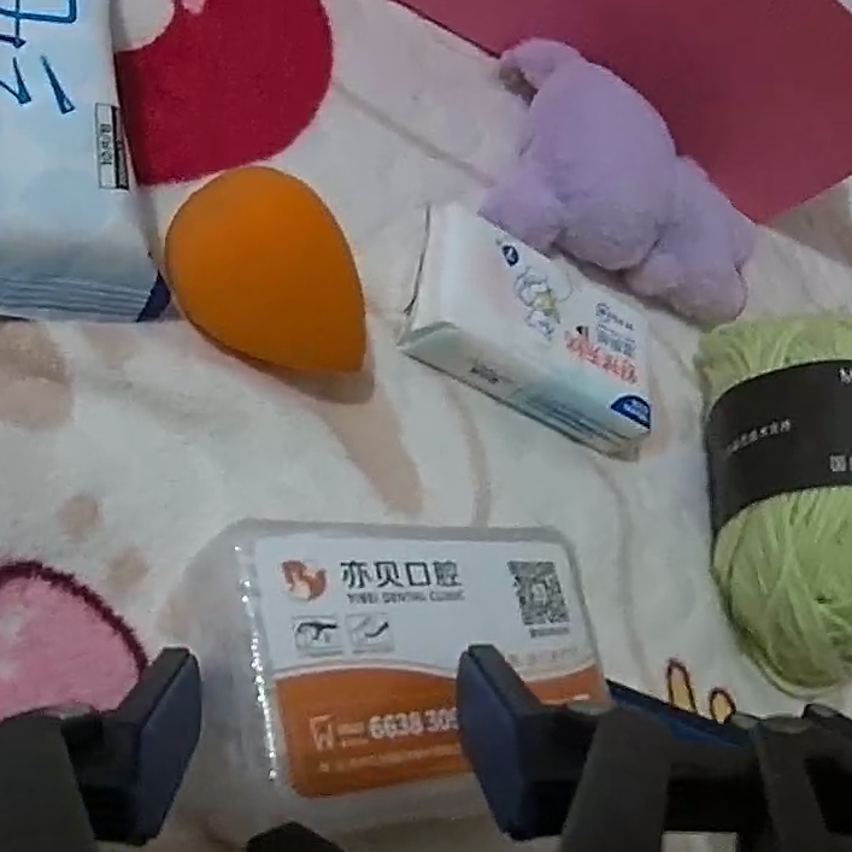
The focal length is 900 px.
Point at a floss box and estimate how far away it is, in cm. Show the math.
Pixel: (394, 654)
Edge pixels: (385, 524), (401, 824)
Size in the image = √((401 - 385)² + (824 - 524)²) = 300 px
Real size ≈ 5.6 cm
Depth = focal length × real size / size in the image = 900 × 5.6 / 300 = 16.8 cm
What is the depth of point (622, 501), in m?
0.253
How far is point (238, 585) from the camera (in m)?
0.156
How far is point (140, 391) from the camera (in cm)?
18.9
